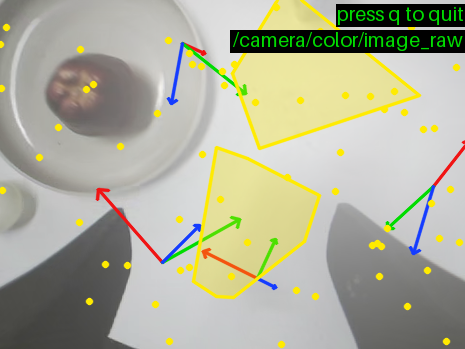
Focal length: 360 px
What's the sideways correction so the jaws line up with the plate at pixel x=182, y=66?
Left: 4.0 cm
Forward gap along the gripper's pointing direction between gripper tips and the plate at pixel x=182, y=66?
23.6 cm
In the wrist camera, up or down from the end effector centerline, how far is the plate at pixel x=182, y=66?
Up: 1.7 cm
